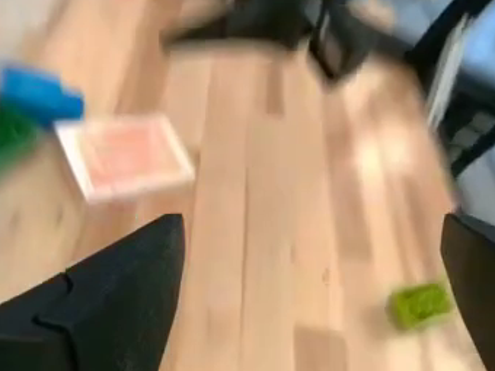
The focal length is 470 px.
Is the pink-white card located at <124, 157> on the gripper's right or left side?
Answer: left
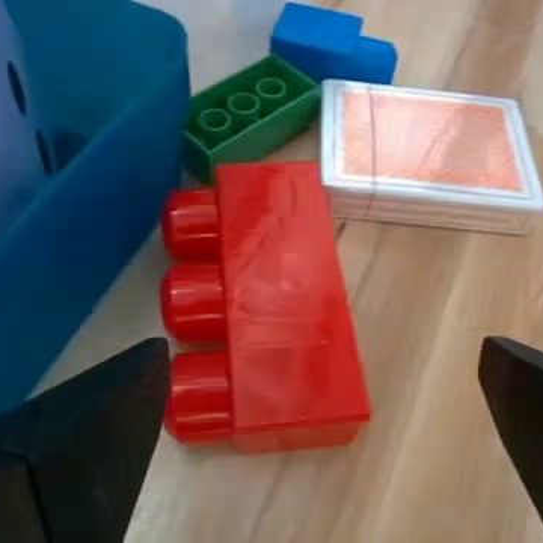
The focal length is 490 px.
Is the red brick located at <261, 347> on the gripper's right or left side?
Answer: left
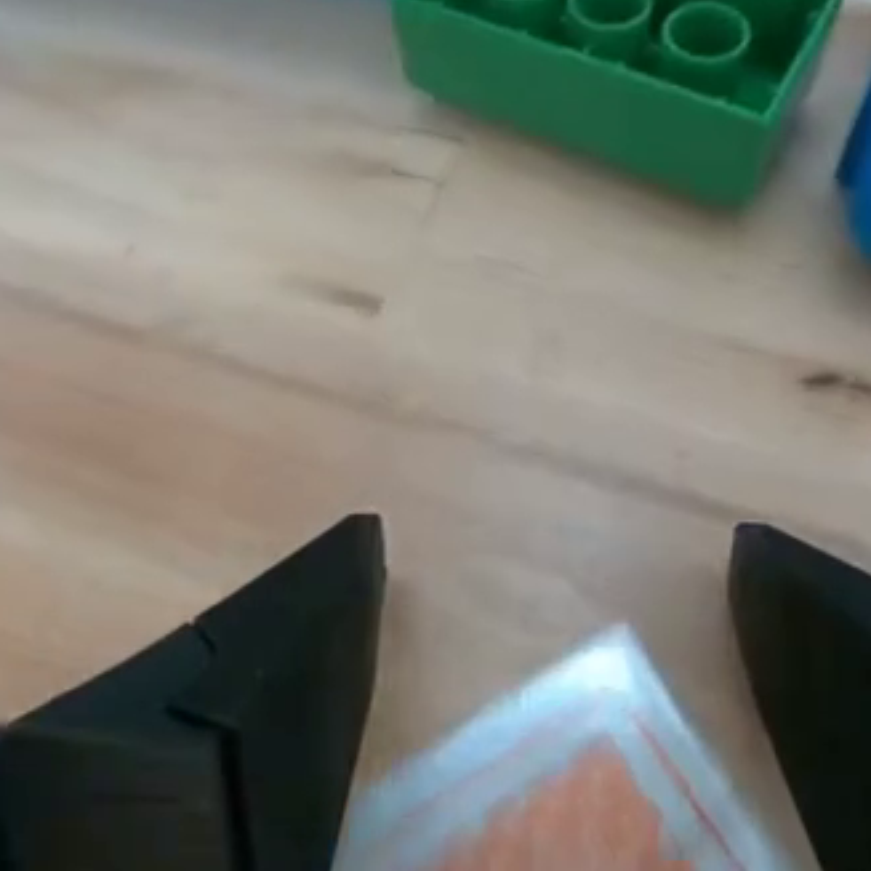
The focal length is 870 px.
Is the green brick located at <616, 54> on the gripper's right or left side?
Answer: right
